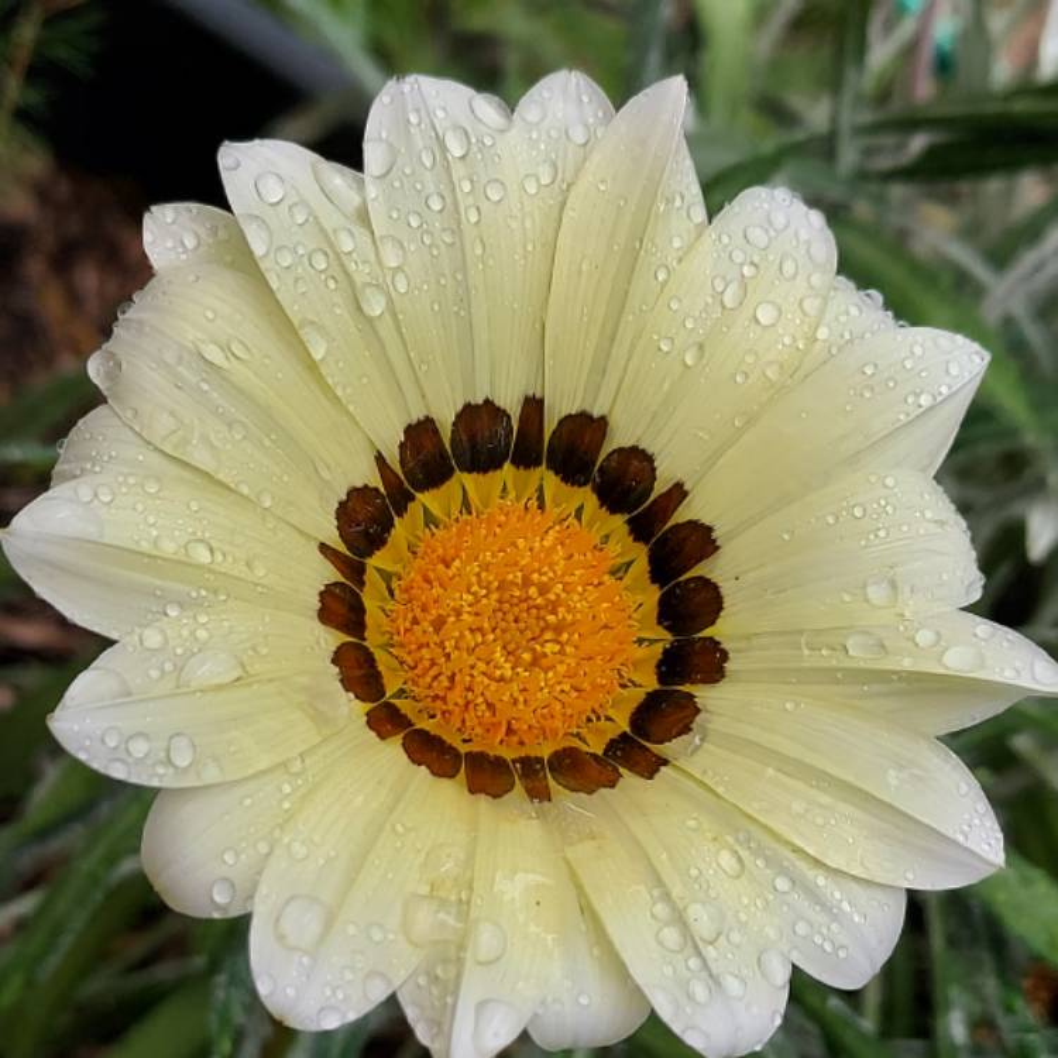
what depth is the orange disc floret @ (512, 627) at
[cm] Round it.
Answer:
16 centimetres.
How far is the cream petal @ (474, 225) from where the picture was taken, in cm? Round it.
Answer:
15 centimetres.
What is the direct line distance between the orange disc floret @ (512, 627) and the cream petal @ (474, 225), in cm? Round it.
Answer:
3 centimetres.
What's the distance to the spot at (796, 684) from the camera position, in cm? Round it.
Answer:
15 centimetres.
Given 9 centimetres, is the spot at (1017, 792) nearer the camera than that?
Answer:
No.
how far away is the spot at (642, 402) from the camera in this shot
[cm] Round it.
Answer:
16 centimetres.
